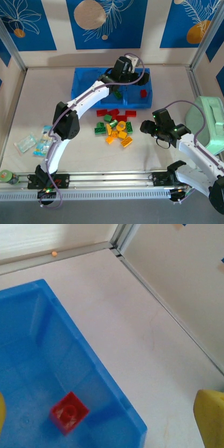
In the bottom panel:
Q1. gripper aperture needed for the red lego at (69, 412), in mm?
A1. about 44mm

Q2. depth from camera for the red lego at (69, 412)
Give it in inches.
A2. about 10.0in

